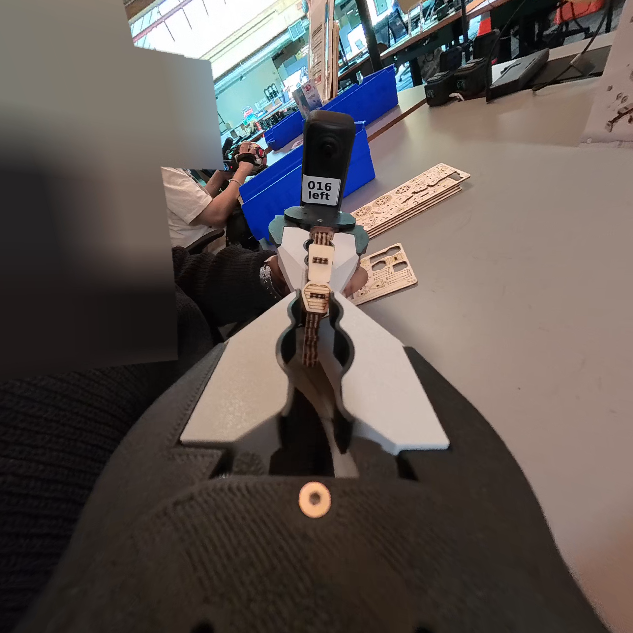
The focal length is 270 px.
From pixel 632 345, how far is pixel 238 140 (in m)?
4.78

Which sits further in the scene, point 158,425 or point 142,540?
point 158,425

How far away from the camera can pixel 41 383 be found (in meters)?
0.14

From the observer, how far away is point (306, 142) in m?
0.24

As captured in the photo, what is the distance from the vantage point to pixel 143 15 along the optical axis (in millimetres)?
4230

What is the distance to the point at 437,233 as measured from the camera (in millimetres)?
337

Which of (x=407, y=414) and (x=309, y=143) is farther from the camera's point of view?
(x=309, y=143)

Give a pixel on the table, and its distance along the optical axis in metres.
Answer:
(513,308), 0.221 metres

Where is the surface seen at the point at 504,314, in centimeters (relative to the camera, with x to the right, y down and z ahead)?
(15.7, -0.2, 22.1)

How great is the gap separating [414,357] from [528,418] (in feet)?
0.45

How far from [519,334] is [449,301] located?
6.5 centimetres

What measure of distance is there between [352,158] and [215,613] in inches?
23.77

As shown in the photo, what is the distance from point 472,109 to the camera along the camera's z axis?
0.56 meters

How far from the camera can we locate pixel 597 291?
0.651ft

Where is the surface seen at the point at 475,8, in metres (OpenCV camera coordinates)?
(0.969, -1.880, 1.621)

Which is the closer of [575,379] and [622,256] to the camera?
[575,379]

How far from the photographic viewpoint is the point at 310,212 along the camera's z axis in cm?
26.5

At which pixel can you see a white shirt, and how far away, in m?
(186,209), 1.023 m

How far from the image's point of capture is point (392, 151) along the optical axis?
24.26 inches
